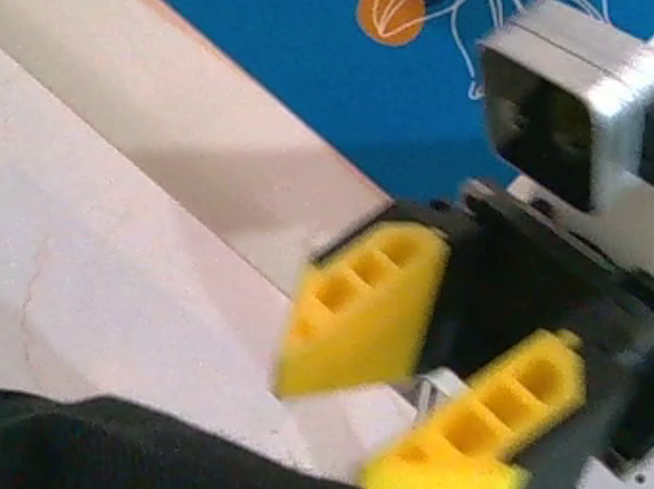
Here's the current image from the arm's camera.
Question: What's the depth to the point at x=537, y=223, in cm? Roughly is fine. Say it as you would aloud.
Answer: twenty-three centimetres

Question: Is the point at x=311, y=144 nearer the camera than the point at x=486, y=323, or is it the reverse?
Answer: the point at x=486, y=323

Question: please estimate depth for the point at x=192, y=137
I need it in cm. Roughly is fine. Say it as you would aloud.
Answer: seventy-six centimetres

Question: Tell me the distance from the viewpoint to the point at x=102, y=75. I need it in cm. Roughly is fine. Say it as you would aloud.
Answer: seventy-six centimetres

